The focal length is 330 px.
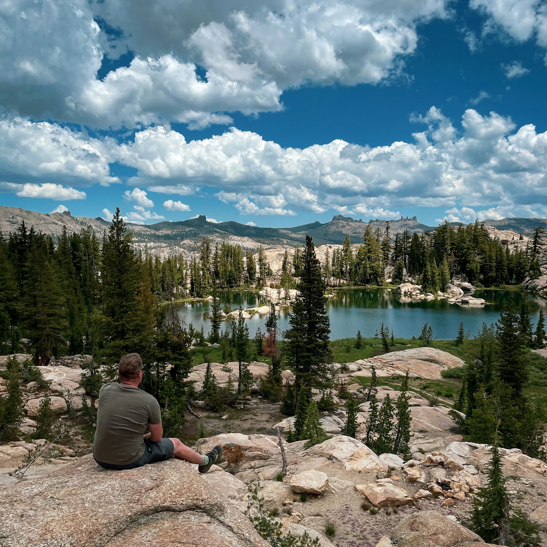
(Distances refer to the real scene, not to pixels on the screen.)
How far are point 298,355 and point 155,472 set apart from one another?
22241 mm

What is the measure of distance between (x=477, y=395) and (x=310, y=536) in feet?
47.2

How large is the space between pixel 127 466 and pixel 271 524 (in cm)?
367

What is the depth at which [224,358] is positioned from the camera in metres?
43.2

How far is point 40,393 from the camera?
21.9 m

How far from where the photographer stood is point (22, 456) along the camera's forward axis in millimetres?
12414

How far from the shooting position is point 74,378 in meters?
26.2

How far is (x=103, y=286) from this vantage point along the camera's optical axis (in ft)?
84.0

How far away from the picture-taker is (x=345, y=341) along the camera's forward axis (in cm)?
5572

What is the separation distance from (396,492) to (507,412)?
37.0ft

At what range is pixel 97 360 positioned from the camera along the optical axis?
23.9 metres

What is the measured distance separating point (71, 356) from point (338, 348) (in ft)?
120

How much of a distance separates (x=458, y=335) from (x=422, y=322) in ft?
61.2

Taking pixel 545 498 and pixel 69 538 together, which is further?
pixel 545 498

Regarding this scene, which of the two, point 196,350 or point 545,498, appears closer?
point 545,498

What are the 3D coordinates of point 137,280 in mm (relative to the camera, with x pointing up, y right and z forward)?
(-562, -10842, 26391)

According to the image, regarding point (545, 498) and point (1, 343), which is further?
point (1, 343)

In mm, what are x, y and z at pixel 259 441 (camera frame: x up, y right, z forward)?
(-8835, -730, 17406)

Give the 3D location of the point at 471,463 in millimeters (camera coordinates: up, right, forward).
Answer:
(-7754, 8085, 13523)

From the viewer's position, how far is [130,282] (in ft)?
84.0

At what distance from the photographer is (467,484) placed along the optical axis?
1147cm

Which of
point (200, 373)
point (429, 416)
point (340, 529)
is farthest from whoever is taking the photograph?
point (200, 373)

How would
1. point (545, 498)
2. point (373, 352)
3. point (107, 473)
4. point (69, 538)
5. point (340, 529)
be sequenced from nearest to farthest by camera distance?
1. point (69, 538)
2. point (107, 473)
3. point (340, 529)
4. point (545, 498)
5. point (373, 352)
